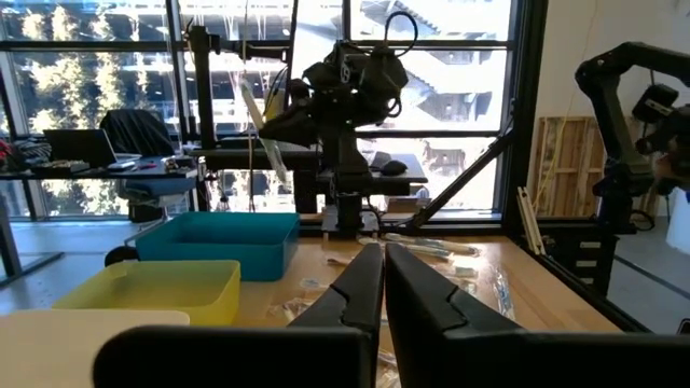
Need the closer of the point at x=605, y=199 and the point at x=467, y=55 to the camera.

point at x=605, y=199

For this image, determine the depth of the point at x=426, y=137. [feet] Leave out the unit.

10.3

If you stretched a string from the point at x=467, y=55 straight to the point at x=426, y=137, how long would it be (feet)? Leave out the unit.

2.5

